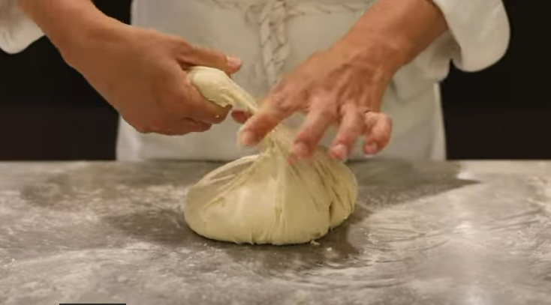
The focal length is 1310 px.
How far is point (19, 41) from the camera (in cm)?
157.6
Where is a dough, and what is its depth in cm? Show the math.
Location: (266, 185)
Opposite edges: (190, 79), (328, 230)
Size in the image = sqrt((328 - 190)^2 + (230 - 79)^2) = 205 px
True size: about 21.0 cm
Distance from the camera = focal length * true size / size in the image = 1310 * 21.0 / 205 = 134.2 cm
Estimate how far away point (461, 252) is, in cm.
128.8
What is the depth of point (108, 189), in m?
1.483
